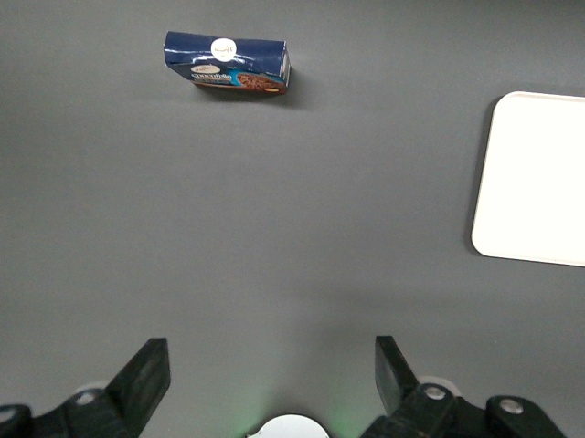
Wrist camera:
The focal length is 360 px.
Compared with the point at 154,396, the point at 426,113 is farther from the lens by 410 mm.
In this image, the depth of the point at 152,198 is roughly 601 mm.
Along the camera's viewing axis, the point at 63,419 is 97 mm out.
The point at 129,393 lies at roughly 115 mm from the camera.
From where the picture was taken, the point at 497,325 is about 613 mm away.
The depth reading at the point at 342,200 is 585 mm.
